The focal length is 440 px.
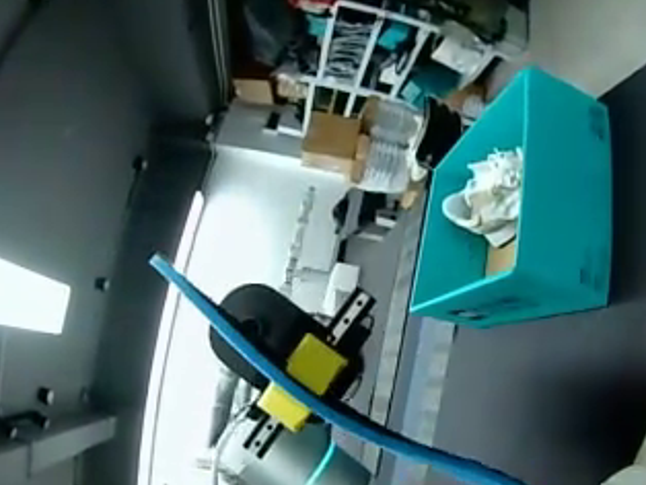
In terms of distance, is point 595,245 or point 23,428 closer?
point 595,245

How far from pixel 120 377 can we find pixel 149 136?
283.1 cm

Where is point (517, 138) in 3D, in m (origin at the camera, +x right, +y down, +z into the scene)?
(0.302, -0.181, 0.637)

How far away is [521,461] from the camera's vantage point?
49.1 centimetres

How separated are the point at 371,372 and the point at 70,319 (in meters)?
3.624

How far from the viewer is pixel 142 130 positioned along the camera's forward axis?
471.0 cm

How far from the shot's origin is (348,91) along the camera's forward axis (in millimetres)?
4191

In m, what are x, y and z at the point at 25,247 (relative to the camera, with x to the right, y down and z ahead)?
(-2.457, -0.121, 2.982)

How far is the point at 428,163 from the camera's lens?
160.0 cm

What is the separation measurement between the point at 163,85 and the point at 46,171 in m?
1.840

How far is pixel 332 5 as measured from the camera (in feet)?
9.795

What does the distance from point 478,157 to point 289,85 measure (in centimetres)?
415.5

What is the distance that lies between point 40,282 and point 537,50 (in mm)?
3338

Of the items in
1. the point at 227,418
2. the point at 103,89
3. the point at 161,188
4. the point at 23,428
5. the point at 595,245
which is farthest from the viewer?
the point at 161,188

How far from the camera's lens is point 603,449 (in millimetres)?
347

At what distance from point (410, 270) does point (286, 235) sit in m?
3.588

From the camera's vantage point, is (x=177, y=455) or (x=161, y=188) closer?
(x=177, y=455)

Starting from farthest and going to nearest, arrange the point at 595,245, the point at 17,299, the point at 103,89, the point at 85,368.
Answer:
1. the point at 85,368
2. the point at 103,89
3. the point at 17,299
4. the point at 595,245

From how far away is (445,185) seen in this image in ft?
2.682

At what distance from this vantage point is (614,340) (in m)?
0.392

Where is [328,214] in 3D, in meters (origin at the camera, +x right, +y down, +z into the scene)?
(0.055, -0.324, 5.013)

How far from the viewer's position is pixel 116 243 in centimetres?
470.0
